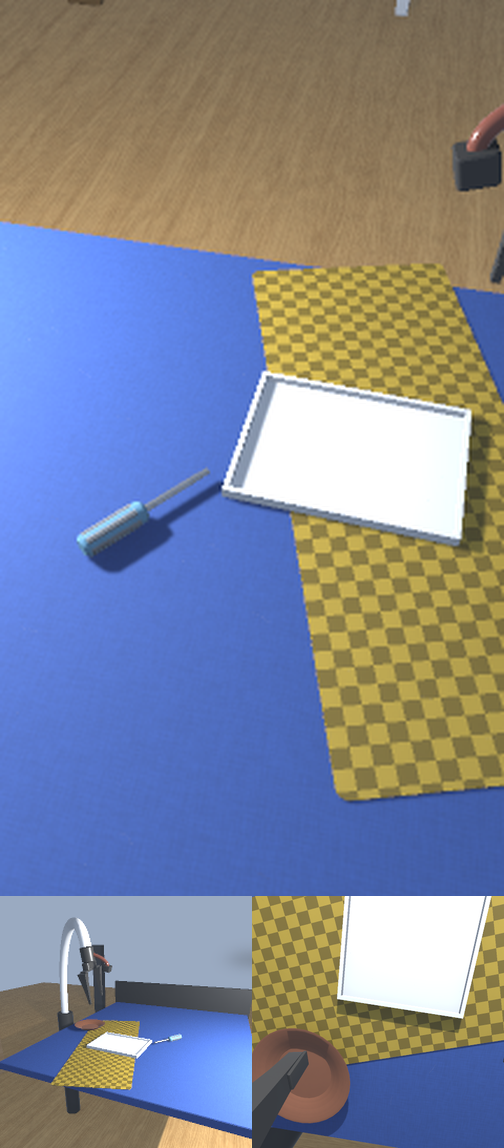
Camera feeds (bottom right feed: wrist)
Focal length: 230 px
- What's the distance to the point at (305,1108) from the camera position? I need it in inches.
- 13.8in.
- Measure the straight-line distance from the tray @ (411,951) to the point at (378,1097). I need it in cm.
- approx 21.7cm
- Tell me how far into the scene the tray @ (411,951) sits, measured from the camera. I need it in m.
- Looks like 0.278m.
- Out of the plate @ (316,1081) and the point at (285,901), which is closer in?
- Pretty sure it's the point at (285,901).
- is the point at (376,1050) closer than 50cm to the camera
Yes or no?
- Yes.
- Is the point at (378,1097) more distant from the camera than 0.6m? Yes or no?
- No.
